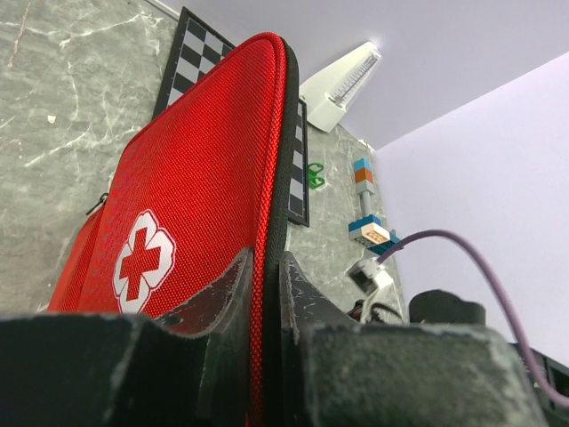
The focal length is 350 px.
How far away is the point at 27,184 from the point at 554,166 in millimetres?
914

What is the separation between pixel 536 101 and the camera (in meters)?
0.773

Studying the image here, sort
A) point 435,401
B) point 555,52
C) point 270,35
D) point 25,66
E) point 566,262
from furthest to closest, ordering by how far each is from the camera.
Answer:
point 555,52
point 566,262
point 25,66
point 270,35
point 435,401

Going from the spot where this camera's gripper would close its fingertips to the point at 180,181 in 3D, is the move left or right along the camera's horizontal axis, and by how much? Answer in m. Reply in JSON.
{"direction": "left", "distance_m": 0.052}

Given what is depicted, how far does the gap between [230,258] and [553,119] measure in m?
0.875

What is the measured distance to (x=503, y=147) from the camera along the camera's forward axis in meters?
0.801

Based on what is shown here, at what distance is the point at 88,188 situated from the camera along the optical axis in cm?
39.5

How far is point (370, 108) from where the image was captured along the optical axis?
0.901m

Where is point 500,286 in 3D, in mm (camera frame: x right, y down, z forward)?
(470, 153, 744)

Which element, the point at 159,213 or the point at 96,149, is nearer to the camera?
the point at 159,213

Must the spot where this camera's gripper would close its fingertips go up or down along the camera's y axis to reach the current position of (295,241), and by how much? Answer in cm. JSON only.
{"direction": "down", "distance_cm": 2.9}

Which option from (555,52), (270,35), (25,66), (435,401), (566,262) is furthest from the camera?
(555,52)

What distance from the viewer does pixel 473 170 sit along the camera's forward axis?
0.838 m

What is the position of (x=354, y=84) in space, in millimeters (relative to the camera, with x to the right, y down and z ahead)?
(157, -291, 766)

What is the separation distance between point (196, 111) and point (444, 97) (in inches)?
33.06

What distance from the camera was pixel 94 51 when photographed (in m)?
0.463

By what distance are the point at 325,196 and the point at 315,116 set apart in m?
0.188

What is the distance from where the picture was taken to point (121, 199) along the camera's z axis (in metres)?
0.239

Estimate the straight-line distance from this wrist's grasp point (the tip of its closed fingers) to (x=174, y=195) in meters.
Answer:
0.076

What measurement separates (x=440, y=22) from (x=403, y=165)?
380 millimetres

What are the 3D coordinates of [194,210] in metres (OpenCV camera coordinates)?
(-0.046, -0.003, 0.179)

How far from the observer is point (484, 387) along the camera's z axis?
30mm

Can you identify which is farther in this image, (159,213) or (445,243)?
(445,243)

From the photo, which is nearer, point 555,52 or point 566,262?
point 566,262

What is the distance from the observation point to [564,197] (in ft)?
2.296

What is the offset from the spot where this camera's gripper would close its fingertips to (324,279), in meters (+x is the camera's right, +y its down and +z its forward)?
(0.084, 0.102, 0.505)

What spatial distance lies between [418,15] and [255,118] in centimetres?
67.3
